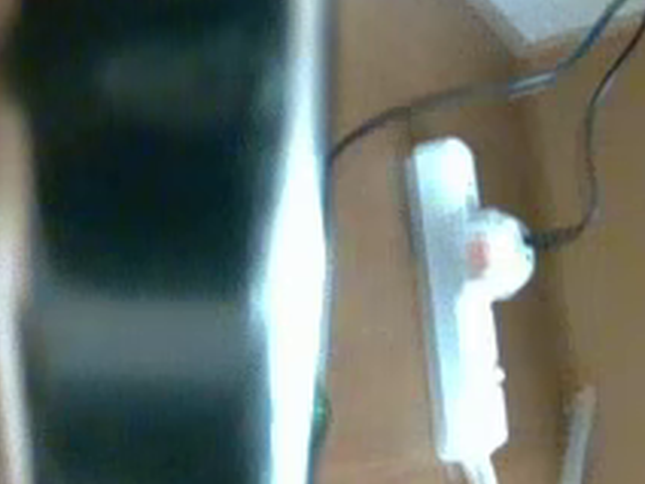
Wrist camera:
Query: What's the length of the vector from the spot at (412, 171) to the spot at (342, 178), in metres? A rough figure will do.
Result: 0.12
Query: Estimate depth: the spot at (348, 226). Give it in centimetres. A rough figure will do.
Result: 57
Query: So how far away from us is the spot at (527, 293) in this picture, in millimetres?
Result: 879
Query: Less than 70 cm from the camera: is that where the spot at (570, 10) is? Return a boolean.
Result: False
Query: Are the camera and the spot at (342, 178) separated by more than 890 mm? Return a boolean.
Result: False
